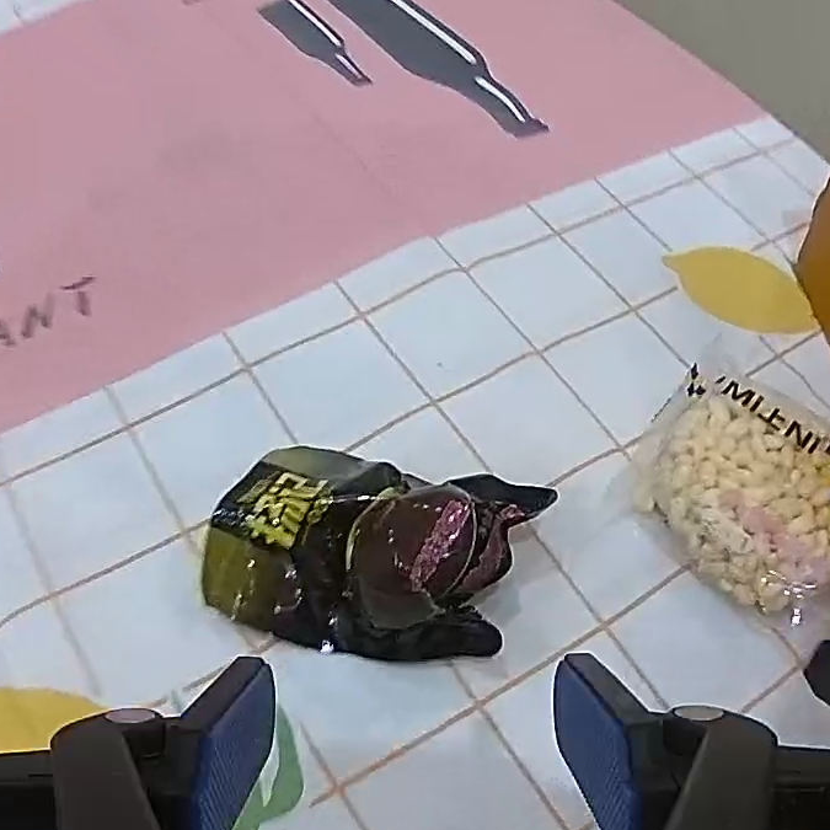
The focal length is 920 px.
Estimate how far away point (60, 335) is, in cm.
33.2
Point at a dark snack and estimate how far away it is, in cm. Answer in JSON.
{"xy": [328, 549], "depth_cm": 26.4}
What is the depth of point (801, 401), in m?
0.332
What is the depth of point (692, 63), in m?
0.457
